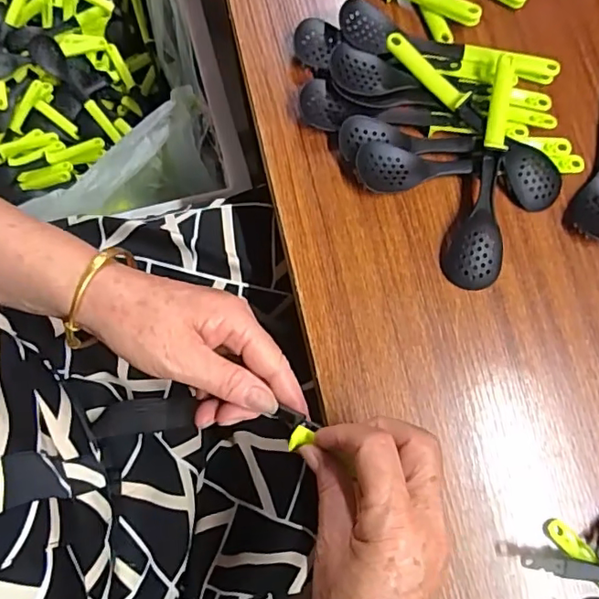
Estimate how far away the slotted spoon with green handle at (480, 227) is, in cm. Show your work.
Opposite edges: (499, 59), (484, 290)
True span ≈ 17.4 cm
Span in the image = sqrt((499 - 484)^2 + (290 - 59)^2) = 231 px
Focal length ≈ 540 px
Distance = focal length * true span / span in the image = 540 * 17.4 / 231 = 40.7 cm
